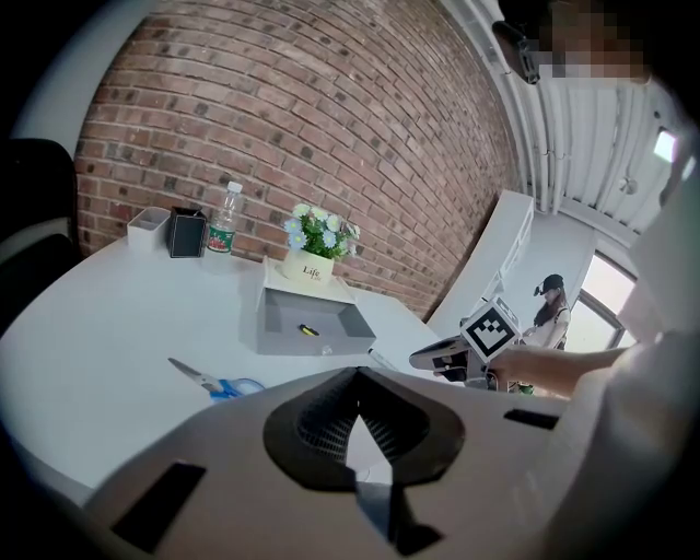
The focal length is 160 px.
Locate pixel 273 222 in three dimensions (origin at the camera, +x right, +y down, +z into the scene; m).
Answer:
(-0.268, -0.206, 0.511)

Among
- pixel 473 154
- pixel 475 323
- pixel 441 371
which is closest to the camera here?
pixel 475 323

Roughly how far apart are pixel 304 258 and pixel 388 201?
1.662ft

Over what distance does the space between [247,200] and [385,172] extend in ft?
1.73

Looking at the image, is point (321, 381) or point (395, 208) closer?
point (321, 381)

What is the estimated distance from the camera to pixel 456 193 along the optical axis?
83.2 centimetres

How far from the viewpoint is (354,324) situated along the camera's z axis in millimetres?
415

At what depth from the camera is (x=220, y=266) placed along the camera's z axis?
1.157 feet

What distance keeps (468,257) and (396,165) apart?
110.9 cm

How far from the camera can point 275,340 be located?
9.36 inches

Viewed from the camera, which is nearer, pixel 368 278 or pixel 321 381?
pixel 321 381

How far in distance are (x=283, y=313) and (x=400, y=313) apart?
0.58m

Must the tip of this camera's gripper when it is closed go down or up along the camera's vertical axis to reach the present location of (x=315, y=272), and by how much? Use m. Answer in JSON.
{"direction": "up", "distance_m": 0.077}

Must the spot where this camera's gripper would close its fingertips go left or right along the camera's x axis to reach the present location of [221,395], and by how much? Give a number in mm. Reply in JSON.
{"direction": "left", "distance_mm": 169}

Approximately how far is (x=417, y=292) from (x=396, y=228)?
0.56 metres

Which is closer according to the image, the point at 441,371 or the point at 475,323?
the point at 475,323

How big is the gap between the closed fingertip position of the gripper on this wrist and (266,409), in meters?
0.07

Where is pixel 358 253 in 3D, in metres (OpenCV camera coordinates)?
(0.024, -0.135, 0.737)

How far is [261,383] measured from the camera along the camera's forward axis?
0.20 m

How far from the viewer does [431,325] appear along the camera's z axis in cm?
130.2

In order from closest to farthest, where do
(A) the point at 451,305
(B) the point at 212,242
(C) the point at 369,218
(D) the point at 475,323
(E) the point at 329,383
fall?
(E) the point at 329,383 → (D) the point at 475,323 → (B) the point at 212,242 → (C) the point at 369,218 → (A) the point at 451,305

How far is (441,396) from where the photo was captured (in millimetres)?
62

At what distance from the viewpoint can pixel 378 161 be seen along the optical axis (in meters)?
0.56

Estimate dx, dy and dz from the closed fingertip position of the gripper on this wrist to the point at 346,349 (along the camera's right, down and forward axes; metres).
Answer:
(-0.022, 0.086, 0.221)

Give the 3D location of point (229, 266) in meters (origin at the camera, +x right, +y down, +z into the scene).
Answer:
(-0.364, -0.049, 0.419)

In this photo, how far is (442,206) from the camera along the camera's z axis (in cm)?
83.1

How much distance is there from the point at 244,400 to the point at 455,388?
0.10m
